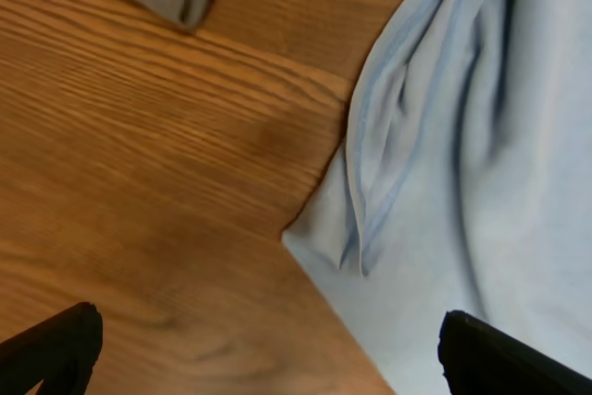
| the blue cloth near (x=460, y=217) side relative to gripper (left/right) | right |
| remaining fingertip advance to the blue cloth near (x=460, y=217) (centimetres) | 9.4 |
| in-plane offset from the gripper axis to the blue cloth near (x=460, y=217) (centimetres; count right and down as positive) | 10.0, 2.0 |
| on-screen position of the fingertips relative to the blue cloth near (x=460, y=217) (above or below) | below |
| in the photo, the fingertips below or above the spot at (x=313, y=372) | above |
